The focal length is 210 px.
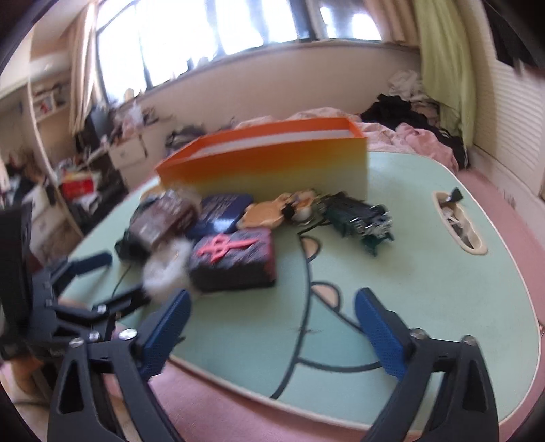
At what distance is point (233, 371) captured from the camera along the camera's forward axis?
0.331ft

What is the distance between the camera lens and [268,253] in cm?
14.0

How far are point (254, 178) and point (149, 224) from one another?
0.378 feet

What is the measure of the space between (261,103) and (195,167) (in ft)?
4.401

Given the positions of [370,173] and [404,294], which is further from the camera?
[370,173]

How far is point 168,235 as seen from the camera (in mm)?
170

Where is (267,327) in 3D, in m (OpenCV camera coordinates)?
(-0.002, 0.060, 0.122)

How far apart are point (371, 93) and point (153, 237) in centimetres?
143.8

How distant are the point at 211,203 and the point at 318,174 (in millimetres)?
112

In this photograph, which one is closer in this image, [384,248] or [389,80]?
[384,248]

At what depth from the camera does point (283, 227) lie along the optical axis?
0.669 feet

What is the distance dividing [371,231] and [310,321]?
7.8cm

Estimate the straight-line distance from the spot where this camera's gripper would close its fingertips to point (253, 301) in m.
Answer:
0.022

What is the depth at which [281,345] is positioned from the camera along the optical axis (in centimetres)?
10.9

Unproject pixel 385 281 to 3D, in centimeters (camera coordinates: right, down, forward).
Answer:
(7.7, 3.3, 12.3)

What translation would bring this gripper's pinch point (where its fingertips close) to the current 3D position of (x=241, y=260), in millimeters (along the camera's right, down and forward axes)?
(-20, -17, 8)

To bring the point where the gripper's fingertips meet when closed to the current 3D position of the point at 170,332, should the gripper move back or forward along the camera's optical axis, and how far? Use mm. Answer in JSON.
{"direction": "back", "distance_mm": 50}

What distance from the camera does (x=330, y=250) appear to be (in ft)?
0.533

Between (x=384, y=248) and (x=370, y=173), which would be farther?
(x=370, y=173)

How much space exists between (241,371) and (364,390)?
2.68 inches

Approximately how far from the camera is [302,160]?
19.1 cm

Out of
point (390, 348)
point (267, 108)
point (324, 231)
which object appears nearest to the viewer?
point (390, 348)

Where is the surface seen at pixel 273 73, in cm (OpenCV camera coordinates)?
(2.2, -106.0, 112.8)

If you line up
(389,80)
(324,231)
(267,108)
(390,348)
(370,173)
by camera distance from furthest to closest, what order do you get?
1. (267,108)
2. (389,80)
3. (370,173)
4. (324,231)
5. (390,348)

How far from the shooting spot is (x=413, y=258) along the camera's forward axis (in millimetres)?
128

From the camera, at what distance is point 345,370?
0.086m

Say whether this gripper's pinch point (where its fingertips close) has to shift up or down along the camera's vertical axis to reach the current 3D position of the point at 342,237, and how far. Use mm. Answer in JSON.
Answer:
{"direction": "up", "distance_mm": 31}
